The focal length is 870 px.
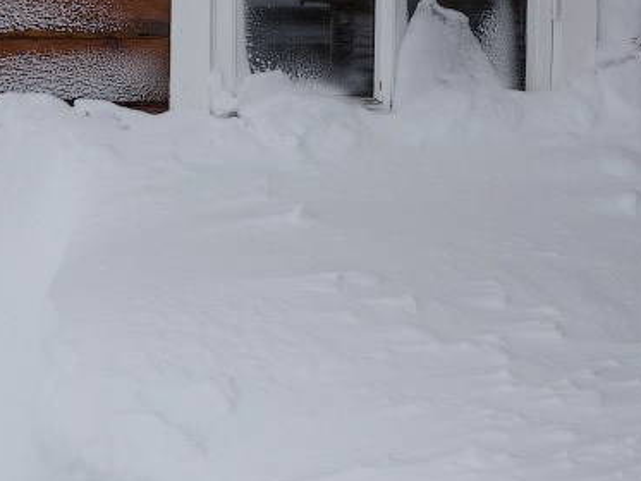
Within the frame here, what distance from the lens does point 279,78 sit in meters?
2.91

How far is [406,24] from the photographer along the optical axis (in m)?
2.99

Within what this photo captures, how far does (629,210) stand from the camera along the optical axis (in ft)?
8.78

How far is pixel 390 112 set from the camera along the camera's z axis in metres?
2.94

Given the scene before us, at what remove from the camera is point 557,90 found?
3078 millimetres

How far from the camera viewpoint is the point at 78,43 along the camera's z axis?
2.74 m
